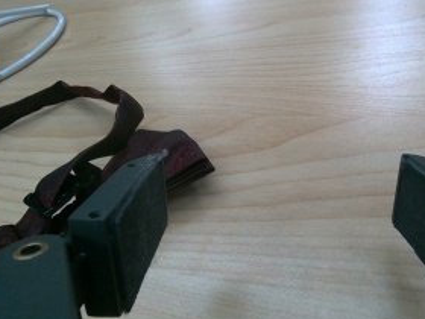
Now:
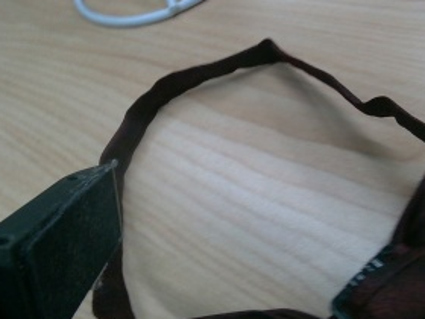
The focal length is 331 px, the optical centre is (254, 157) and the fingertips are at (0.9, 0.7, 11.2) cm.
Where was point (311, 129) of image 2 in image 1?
[90, 130]
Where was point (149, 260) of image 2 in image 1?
out of view
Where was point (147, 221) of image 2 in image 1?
out of view
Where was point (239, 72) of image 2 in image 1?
[45, 108]
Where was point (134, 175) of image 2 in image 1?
out of view
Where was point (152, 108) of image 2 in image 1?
out of view
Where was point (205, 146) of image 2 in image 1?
[6, 160]
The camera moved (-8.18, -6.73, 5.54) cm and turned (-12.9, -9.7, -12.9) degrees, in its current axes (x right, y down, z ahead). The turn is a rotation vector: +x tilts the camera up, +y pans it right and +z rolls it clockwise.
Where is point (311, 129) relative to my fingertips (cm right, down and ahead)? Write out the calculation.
In image 1: (90, 130)
Lens distortion: small
With the camera's turn undone = (90, 130) rotated by (12.9, 9.7, 12.9) degrees = (166, 27)
Parallax in x = 166 − 311 = -145 px
Pixels from centre = 166 − 254 = -88 px
Depth = (focal length × move right − pixels from centre × move ahead) / parallax = (331 × (-8.18) − (-88) × 5.54) / (-145) = (-2707.58 − (-487.52)) / (-145) = -2220.06 / (-145) = 15.3 cm
Right of the camera = (x − centre x) × depth / focal length = (311 − 254) × 15.3 / 331 = 2.6 cm
Down from the camera = (y − centre y) × depth / focal length = (129 − 157) × 15.3 / 331 = -1.3 cm
Offset = (right, down, depth) − fingertips = (2.6, -1.3, 15.3) − (0.9, 0.7, 11.2) = (1.7, -2.0, 4.1) cm
Between the fingers? no
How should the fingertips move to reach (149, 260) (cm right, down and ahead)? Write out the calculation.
In image 1: out of view, so can't triangulate
Depth by eye ≈ 12.9 cm
Right of the camera = (x − centre x) × depth / focal length = (149 − 254) × 12.9 / 331 = -4.1 cm
Down from the camera = (y − centre y) × depth / focal length = (260 − 157) × 12.9 / 331 = 4.0 cm
Offset = (right, down, depth) − fingertips = (-4.1, 4.0, 12.9) − (0.9, 0.7, 11.2) = (-5.0, 3.3, 1.7) cm
Between the fingers? no
